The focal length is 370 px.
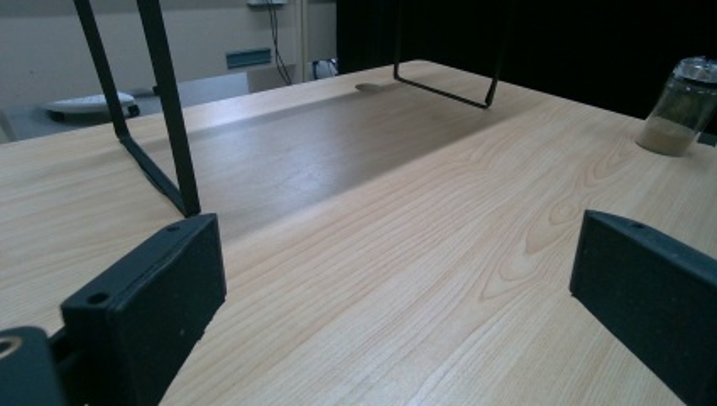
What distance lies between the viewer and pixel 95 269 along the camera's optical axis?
29.3 cm

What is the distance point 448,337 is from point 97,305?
0.777 feet

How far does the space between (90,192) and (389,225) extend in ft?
1.04

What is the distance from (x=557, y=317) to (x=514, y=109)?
0.49 meters

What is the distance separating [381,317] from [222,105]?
0.49 metres

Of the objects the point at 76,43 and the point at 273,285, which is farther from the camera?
the point at 76,43

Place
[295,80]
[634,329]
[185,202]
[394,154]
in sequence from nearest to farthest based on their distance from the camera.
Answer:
[634,329] → [185,202] → [394,154] → [295,80]

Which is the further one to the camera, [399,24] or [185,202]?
[399,24]

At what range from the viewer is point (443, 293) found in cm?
28.9

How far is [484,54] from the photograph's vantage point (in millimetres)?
1255

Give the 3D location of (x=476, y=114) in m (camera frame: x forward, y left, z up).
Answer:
(0.640, -0.205, 0.157)

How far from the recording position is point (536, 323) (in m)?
0.27

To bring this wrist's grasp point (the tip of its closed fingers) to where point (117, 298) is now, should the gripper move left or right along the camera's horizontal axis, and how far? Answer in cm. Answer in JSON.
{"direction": "left", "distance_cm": 4.8}

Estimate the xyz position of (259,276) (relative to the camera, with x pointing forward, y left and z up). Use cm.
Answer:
(29.5, 8.0, -5.8)

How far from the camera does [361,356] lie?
0.24 meters

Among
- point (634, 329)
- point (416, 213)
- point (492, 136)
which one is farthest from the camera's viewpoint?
point (492, 136)

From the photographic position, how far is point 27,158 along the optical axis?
0.44 metres

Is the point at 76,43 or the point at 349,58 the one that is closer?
the point at 76,43

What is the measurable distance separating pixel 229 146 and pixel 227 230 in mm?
187

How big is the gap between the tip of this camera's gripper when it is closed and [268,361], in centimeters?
16.6

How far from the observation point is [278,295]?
28.0 centimetres

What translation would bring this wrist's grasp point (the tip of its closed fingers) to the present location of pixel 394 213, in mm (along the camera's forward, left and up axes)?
(264, -27, -3)

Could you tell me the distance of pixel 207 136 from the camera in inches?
20.25

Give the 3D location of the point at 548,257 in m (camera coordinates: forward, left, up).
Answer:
(0.329, -0.171, -0.049)

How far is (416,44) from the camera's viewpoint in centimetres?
152.2

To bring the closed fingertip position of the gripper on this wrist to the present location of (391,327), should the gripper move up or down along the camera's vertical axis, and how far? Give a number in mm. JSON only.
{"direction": "down", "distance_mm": 80}

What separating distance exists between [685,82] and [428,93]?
387 millimetres
